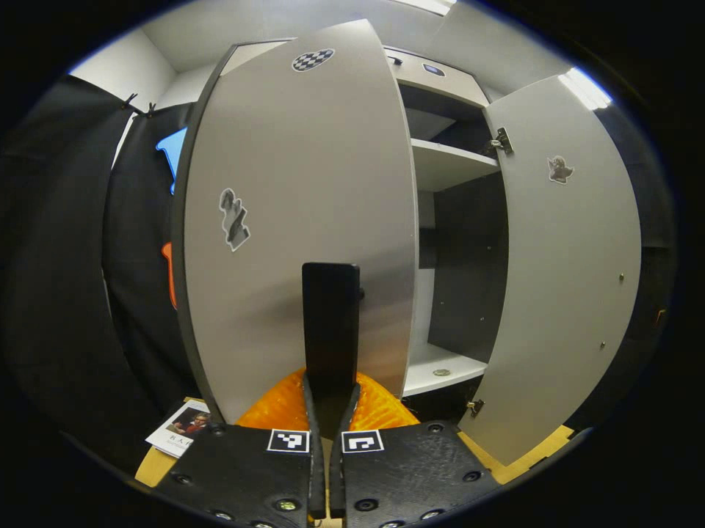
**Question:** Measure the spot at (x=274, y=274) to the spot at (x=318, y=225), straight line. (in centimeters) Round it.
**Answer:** My estimate is 5 centimetres.

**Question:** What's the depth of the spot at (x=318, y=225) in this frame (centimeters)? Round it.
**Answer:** That's 16 centimetres.

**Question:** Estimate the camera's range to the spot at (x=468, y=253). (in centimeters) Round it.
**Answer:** Looks like 43 centimetres.

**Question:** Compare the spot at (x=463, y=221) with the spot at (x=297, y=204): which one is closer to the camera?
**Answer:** It looks like the spot at (x=297, y=204) is nearer.

